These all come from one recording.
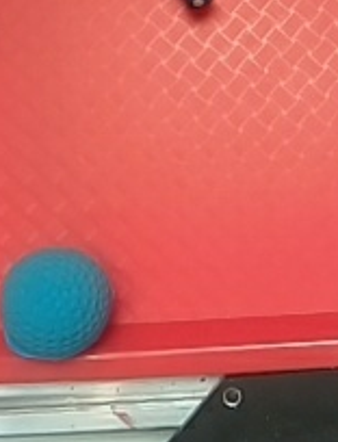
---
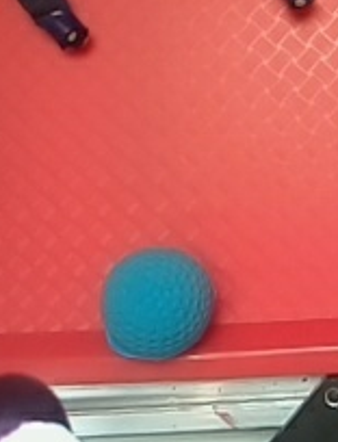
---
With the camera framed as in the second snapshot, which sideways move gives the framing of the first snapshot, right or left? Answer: right
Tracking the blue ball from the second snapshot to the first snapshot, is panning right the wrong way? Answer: yes
